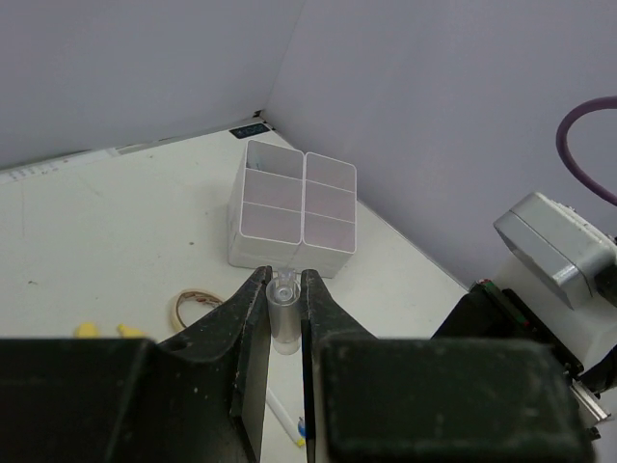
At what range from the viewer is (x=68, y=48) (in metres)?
0.51

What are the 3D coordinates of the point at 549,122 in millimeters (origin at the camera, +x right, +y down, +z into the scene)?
(417, -190, 630)

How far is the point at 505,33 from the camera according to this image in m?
0.62

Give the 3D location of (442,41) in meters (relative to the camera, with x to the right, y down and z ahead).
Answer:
(0.256, -0.348, 0.676)

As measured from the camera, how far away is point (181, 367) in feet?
0.14

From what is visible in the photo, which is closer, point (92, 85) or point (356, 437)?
point (356, 437)

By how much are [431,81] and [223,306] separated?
2.402 feet

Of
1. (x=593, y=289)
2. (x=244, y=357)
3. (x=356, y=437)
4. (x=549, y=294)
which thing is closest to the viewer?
(x=356, y=437)

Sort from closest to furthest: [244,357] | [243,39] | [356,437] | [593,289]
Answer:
[356,437], [244,357], [593,289], [243,39]

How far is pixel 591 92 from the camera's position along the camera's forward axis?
22.97 inches

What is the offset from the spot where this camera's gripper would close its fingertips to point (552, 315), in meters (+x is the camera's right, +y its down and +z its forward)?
(0.125, 0.022, 0.029)

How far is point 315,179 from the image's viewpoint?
2.035 feet

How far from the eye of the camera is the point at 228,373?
63mm

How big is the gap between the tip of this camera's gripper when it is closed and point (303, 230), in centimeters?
41.1

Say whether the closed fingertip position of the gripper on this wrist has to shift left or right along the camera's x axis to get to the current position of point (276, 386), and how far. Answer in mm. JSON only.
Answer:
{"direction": "left", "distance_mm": 26}

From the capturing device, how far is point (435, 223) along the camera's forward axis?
2.658ft

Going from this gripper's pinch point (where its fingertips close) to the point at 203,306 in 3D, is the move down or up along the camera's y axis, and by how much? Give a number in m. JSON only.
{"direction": "down", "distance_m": 0.079}

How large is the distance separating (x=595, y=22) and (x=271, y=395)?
27.54 inches

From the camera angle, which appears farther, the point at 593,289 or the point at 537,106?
the point at 537,106

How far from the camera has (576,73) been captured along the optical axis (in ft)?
1.92

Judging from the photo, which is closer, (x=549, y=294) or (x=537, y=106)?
(x=549, y=294)

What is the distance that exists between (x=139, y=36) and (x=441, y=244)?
68.6cm

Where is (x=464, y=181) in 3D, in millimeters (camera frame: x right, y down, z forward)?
(322, -105, 745)

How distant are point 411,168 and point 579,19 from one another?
1.148 feet

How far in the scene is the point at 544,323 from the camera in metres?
0.18

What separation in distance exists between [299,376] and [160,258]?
25.2 centimetres

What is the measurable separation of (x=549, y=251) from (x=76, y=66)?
0.62 meters
